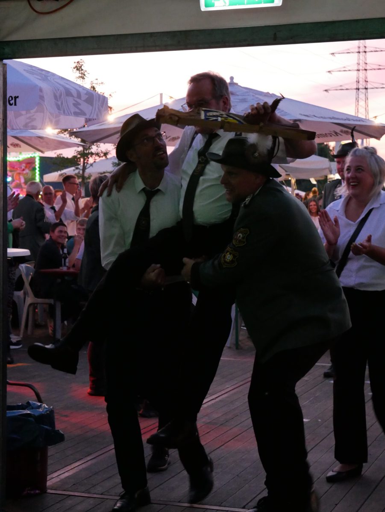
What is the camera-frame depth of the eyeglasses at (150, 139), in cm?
470.0
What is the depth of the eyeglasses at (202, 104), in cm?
458.0
